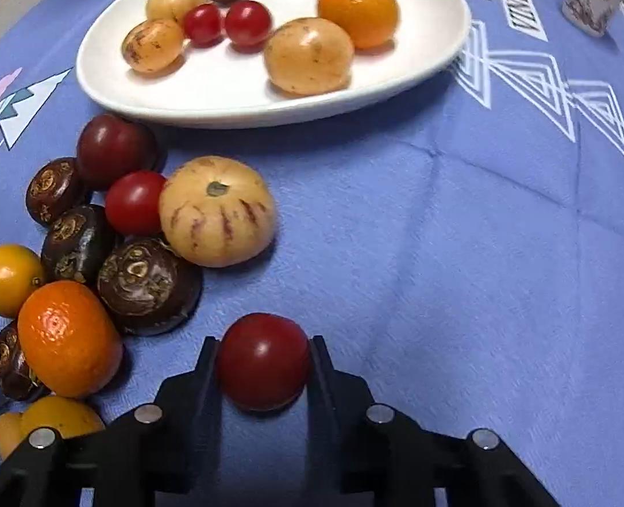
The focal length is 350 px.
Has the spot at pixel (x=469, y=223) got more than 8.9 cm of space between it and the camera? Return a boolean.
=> true
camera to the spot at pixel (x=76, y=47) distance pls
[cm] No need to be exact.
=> Approximately 24 cm.
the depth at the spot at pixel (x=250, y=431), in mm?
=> Looks like 117 mm.
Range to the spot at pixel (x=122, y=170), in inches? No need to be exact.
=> Looks like 6 in.
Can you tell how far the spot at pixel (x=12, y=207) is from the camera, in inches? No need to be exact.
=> 7 in or so.
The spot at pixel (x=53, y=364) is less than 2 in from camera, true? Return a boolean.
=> false
